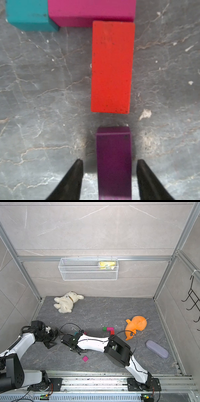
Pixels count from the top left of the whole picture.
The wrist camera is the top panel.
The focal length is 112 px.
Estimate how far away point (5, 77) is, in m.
0.099
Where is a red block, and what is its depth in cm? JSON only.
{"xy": [111, 67], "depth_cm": 8.0}
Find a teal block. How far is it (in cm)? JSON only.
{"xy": [29, 15], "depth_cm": 7.8}
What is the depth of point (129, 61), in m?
0.079
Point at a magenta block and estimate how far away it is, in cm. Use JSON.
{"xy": [91, 12], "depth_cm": 7.6}
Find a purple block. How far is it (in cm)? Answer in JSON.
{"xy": [113, 156], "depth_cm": 8.8}
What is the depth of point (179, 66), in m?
0.094
